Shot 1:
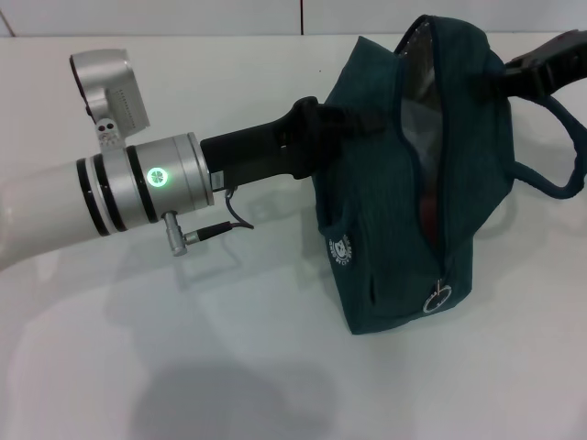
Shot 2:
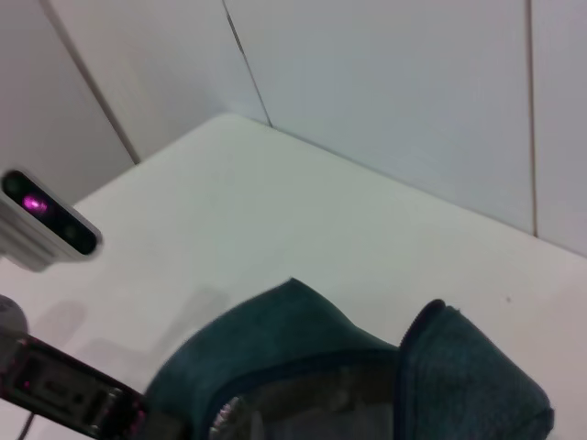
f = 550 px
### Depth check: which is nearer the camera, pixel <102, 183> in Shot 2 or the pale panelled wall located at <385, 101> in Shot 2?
the pale panelled wall located at <385, 101> in Shot 2

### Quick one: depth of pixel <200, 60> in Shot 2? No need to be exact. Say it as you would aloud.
twenty-nine inches

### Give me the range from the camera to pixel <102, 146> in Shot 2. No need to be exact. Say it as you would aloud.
fifty-five inches

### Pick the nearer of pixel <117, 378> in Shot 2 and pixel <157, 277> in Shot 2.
pixel <117, 378> in Shot 2

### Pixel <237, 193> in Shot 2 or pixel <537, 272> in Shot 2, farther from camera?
pixel <237, 193> in Shot 2

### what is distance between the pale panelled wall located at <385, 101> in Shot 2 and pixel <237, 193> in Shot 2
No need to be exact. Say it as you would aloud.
ten inches

